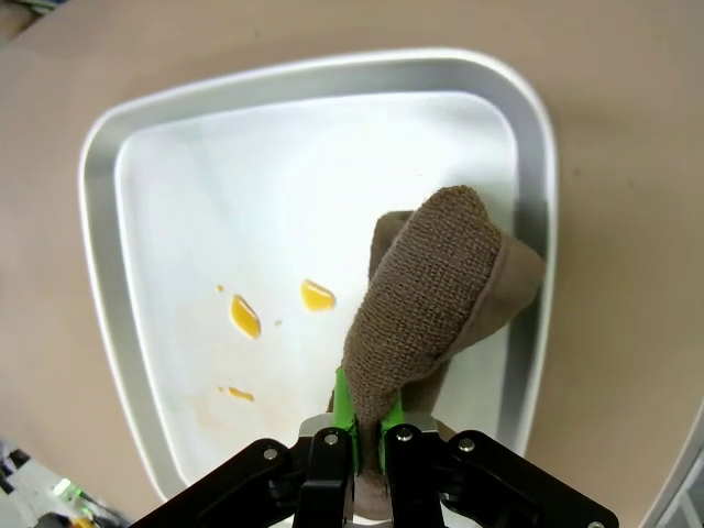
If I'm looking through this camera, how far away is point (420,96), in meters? About 0.190 meters.
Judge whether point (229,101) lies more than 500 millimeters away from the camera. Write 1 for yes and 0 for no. 0
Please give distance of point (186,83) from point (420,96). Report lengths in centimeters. About 16.5 centimeters.
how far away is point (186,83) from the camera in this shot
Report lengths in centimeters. About 24.5 centimeters.
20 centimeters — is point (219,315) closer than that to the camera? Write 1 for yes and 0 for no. 0
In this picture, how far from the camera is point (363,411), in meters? About 0.114 meters.
